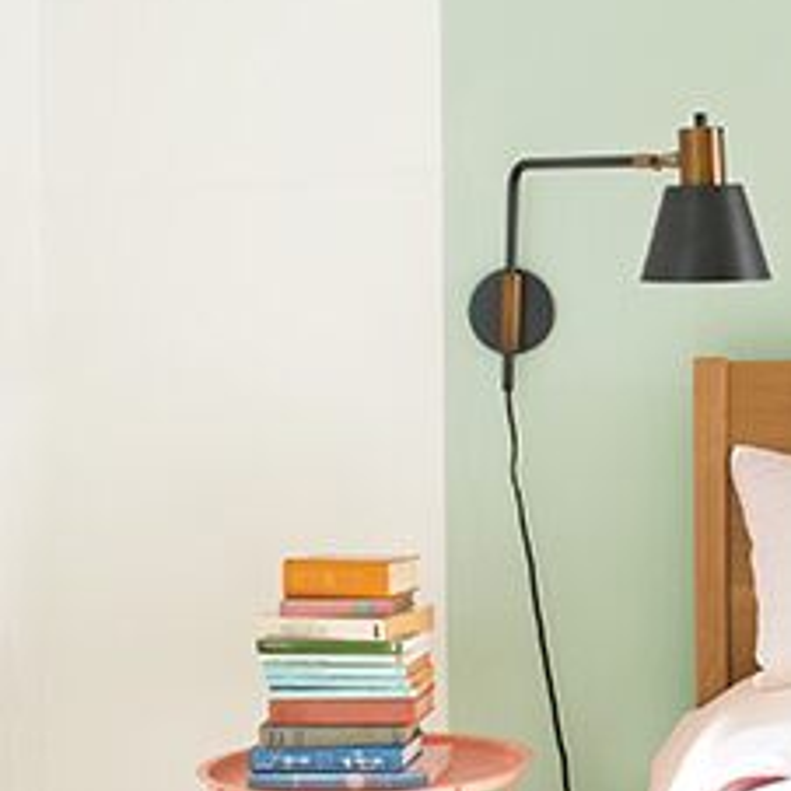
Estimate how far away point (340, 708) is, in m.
3.172
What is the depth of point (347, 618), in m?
3.234
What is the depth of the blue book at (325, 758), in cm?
313.9
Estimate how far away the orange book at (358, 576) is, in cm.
324.4
